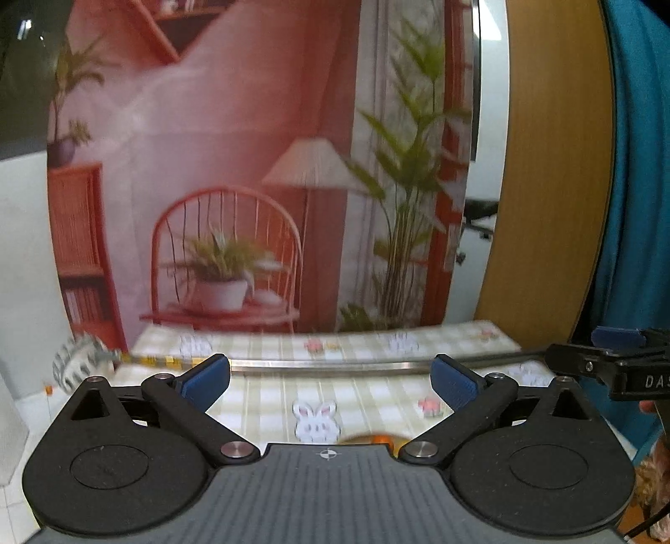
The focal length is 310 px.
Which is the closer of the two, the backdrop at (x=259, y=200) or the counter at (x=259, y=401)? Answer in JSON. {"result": "counter"}
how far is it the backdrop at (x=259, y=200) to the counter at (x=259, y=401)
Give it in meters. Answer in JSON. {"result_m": 0.491}
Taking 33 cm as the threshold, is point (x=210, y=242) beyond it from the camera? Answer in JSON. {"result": true}
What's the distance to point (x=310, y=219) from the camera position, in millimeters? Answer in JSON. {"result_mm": 816}
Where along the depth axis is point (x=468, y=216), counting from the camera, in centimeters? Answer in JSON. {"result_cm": 113.1}
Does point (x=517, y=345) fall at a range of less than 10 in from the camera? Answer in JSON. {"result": false}
